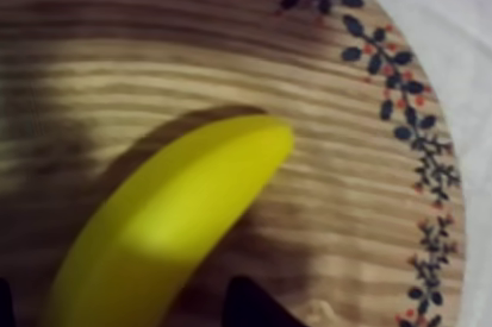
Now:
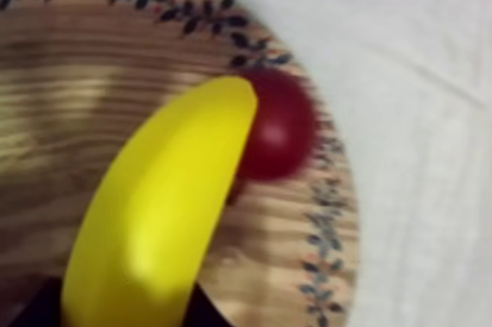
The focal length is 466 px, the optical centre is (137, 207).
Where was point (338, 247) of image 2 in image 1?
[439, 302]
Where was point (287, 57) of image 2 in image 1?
[408, 56]
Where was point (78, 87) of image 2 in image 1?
[127, 72]
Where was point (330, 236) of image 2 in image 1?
[433, 288]
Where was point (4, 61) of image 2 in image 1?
[18, 28]
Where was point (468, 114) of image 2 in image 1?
out of view
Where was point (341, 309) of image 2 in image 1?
out of view
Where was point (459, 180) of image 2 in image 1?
out of view
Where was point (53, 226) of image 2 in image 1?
hidden
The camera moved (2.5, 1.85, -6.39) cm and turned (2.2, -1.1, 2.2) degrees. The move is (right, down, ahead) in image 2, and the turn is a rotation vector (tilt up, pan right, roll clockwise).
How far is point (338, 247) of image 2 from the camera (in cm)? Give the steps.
Same point in image 1: (439, 302)
Lens distortion: too large to triangulate
Depth ≈ 21.2 cm
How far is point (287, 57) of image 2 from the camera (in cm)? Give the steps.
Same point in image 1: (408, 56)
Lens distortion: too large to triangulate
Depth ≈ 19.7 cm
